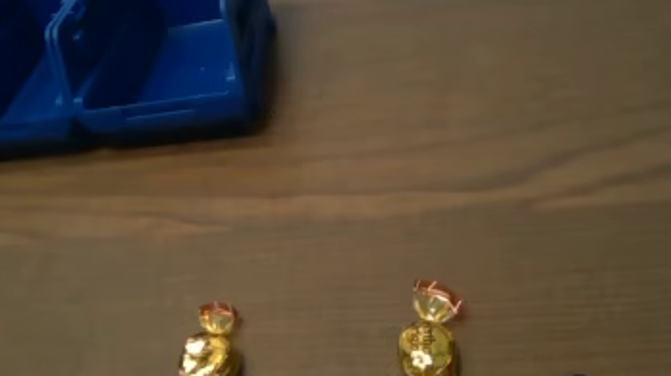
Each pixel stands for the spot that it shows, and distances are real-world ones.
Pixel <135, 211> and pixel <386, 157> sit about 13.5 cm from each other.
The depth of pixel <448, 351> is 23.5 cm.
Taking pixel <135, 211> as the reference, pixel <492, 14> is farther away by 9.8 cm.
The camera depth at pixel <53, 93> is 42.7 cm.
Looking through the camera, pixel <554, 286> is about 26.2 cm away.
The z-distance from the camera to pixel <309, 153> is 34.4 cm.
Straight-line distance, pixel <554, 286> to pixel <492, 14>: 22.4 cm.
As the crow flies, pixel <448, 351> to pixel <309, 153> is 14.5 cm.
